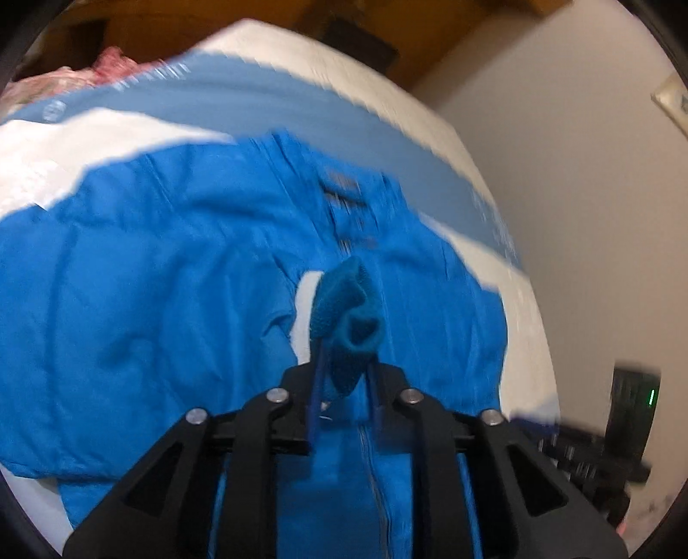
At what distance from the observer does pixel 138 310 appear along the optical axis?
5.15 inches

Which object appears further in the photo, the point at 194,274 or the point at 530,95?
the point at 530,95

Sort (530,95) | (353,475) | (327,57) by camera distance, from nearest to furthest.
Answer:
(353,475)
(327,57)
(530,95)

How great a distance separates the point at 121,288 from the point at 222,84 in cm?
34.0

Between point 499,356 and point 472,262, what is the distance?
0.20 meters

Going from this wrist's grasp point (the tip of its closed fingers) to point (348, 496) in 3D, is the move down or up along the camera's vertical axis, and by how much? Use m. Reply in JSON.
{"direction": "down", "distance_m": 0.115}

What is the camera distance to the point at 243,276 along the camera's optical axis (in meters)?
0.18

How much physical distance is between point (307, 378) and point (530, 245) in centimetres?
133.8

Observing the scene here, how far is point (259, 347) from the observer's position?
162 millimetres

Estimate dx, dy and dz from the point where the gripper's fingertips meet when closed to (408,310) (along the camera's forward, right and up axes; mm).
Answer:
(124, 63, 9)

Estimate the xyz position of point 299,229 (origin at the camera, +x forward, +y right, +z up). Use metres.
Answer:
(0.227, -0.039, 0.047)

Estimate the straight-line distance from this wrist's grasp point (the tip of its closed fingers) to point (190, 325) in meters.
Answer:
0.10

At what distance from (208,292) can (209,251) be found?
1.24 inches

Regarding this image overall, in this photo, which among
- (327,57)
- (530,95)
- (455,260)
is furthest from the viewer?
(530,95)

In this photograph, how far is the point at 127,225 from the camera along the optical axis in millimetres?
139

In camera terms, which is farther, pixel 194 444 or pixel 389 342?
pixel 389 342

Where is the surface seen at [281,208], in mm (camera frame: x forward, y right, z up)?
(221, -55, 66)

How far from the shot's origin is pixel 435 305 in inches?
11.04

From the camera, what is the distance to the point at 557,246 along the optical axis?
2.985 ft

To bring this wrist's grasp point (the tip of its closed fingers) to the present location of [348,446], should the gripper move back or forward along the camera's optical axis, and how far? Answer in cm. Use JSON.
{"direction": "forward", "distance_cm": 3.8}

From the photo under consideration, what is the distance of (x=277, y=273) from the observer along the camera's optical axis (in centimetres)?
19.1

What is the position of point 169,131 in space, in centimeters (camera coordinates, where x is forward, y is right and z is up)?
(20.2, -18.6, 16.3)

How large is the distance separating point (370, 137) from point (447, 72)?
2119 mm

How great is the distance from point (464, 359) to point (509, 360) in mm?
204

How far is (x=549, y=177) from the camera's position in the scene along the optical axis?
0.94 m

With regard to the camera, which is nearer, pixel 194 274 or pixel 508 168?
pixel 194 274

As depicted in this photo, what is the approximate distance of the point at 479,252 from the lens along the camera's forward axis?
49.2 cm
